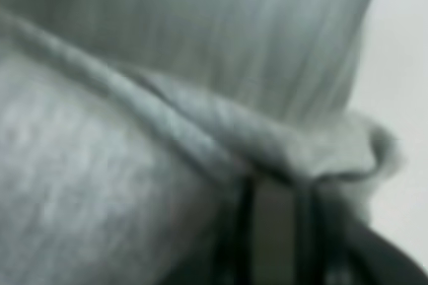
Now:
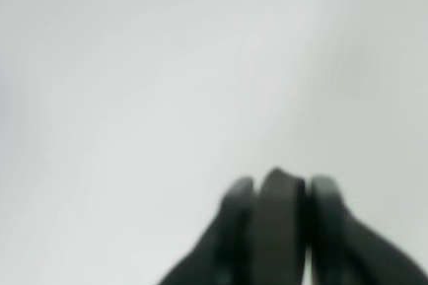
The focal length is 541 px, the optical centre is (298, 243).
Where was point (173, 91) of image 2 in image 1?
out of view
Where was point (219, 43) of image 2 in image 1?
out of view
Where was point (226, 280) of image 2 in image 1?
on the gripper
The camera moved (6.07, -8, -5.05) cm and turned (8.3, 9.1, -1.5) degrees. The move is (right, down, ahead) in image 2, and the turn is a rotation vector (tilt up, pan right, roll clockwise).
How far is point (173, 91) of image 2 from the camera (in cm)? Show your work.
In image 1: out of view, so can't triangulate
Depth ≈ 36.1 cm
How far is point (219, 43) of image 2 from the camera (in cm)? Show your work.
In image 1: out of view, so can't triangulate
Depth ≈ 37.9 cm
